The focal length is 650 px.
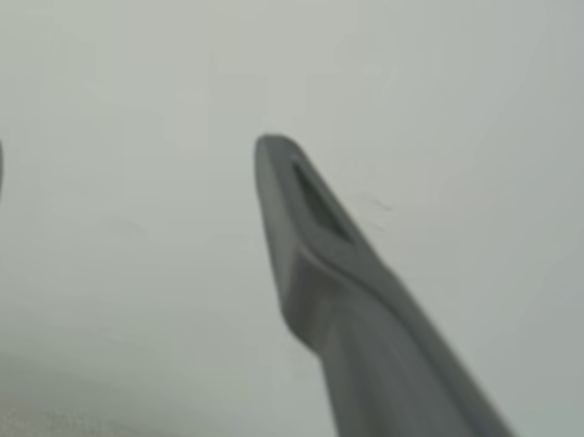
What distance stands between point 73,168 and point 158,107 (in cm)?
9.6

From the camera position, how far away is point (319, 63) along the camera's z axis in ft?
1.827

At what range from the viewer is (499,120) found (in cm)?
61.3

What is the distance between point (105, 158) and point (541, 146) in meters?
0.385

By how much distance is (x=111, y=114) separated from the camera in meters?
0.538

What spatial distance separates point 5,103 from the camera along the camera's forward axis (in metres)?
0.514

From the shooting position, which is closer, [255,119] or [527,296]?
[255,119]

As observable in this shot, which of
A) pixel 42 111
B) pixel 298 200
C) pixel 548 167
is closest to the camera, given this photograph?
pixel 298 200

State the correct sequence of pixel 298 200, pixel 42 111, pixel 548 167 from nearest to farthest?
pixel 298 200 → pixel 42 111 → pixel 548 167

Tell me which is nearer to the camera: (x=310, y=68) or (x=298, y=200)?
(x=298, y=200)

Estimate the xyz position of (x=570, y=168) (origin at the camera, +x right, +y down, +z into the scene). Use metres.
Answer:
(0.241, -0.049, 0.647)

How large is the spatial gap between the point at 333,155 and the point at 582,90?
0.217m

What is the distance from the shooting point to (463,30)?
0.571 m

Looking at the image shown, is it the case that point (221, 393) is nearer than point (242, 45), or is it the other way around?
point (242, 45)

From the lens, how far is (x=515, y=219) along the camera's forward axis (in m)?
0.660

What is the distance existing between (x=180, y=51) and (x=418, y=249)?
11.49 inches

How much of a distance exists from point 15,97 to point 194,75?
157 mm

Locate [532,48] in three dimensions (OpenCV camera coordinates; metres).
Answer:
(0.199, -0.146, 0.591)

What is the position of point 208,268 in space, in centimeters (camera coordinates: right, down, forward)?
(-7.8, 4.6, 62.3)

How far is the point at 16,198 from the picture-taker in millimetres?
554

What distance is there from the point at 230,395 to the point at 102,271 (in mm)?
191

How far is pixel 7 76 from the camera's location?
504mm

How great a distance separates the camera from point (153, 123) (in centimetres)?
55.0
